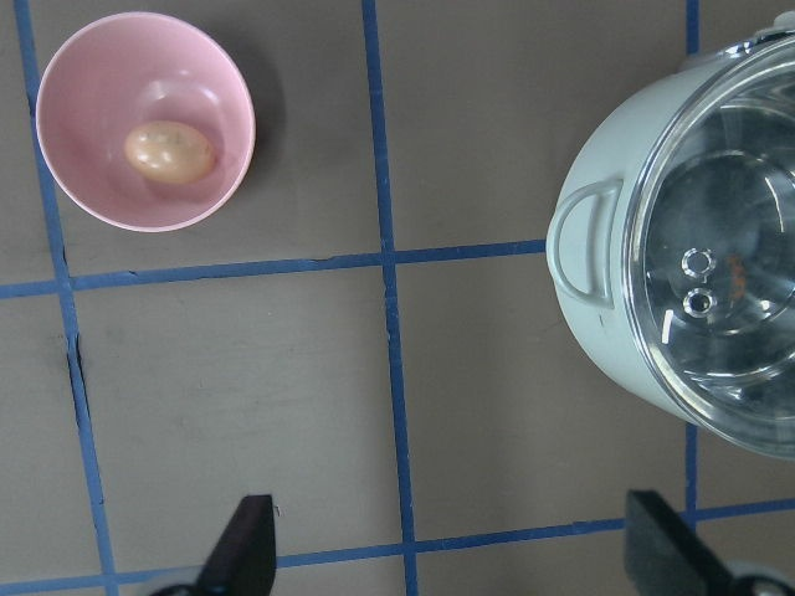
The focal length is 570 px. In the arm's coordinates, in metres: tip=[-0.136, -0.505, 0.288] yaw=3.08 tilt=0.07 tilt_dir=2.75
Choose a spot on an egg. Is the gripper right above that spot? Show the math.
Egg: pixel (168, 150)
Where the gripper would land: (394, 327)
Offset right in the picture: about -0.156 m
Offset up in the picture: about 0.131 m
Picture right, in the arm's axes = (cos(yaw), sin(yaw)) = (cos(3.08), sin(3.08)) = (-0.998, 0.062)
Picture up, in the arm's axes = (-sin(yaw), cos(yaw)) = (-0.062, -0.998)
Move = offset right * picture right + offset up * picture up = -0.156 * (-0.998, 0.062) + 0.131 * (-0.062, -0.998) = (0.148, -0.140) m
New position = tip + move = (-0.136, -0.505) + (0.148, -0.140) = (0.012, -0.645) m
Distance to move = sqrt(0.148^2 + (-0.140)^2) = 0.204 m
Lined up (within 0.02 m)? 0.204 >= 0.02, so no
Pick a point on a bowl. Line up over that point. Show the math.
Bowl: pixel (75, 188)
Where the gripper would land: (394, 327)
Offset right in the picture: about -0.205 m
Offset up in the picture: about 0.103 m
Picture right, in the arm's axes = (cos(yaw), sin(yaw)) = (cos(3.08), sin(3.08)) = (-0.998, 0.062)
Picture up, in the arm's axes = (-sin(yaw), cos(yaw)) = (-0.062, -0.998)
Move = offset right * picture right + offset up * picture up = -0.205 * (-0.998, 0.062) + 0.103 * (-0.062, -0.998) = (0.198, -0.116) m
New position = tip + move = (-0.136, -0.505) + (0.198, -0.116) = (0.062, -0.621) m
Distance to move = sqrt(0.198^2 + (-0.116)^2) = 0.229 m
Already lined up (within 0.02 m)? 0.229 >= 0.02, so no
